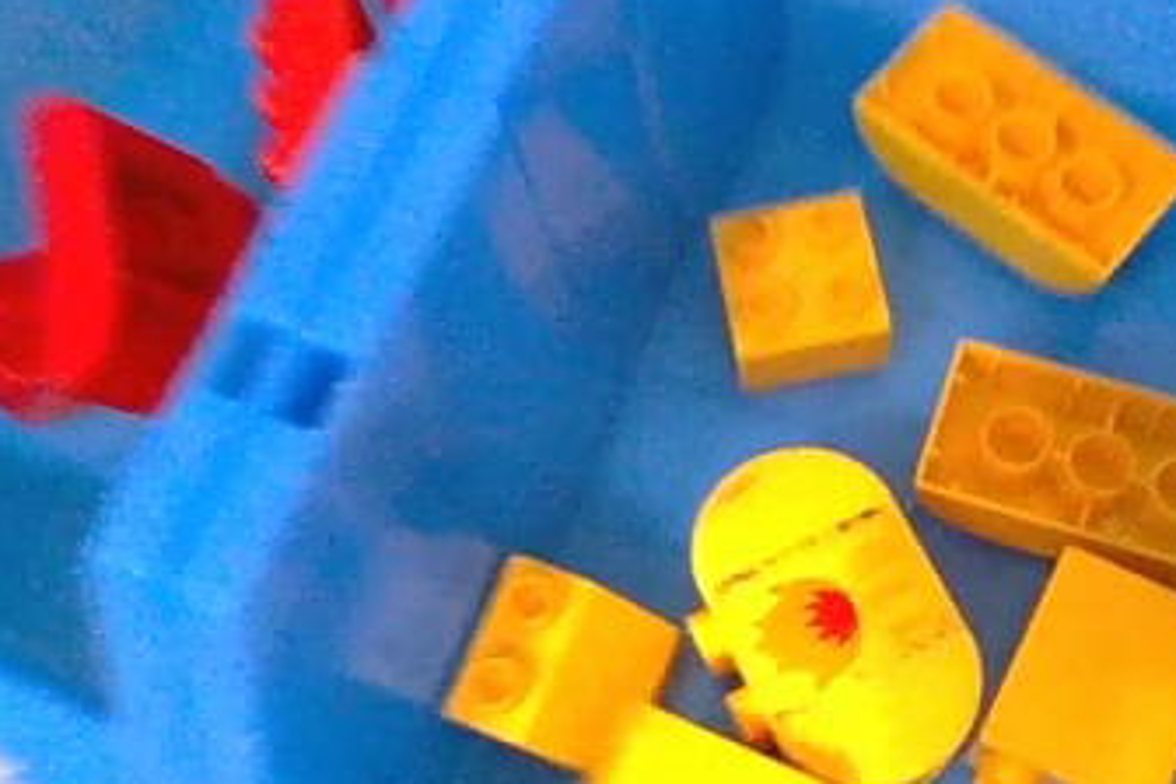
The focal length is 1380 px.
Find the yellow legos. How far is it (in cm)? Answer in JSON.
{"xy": [1097, 463], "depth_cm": 25.8}
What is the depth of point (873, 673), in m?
0.235
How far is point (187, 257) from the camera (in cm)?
26.4
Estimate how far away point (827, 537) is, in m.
0.242
